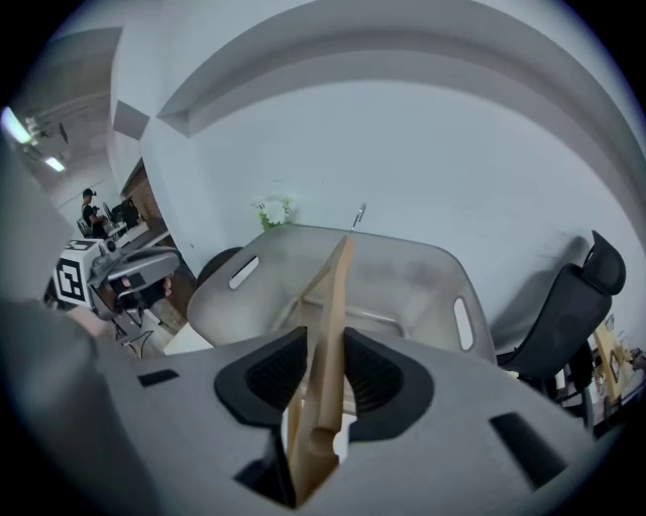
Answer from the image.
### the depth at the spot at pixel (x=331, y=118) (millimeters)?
~346 millimeters.

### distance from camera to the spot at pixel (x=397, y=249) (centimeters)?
~25.6 centimeters.

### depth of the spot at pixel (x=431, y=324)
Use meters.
~0.253 meters.

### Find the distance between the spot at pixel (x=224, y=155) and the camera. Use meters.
~0.532 meters.

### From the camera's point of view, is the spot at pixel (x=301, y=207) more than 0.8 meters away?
No.

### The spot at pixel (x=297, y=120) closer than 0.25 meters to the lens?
No.

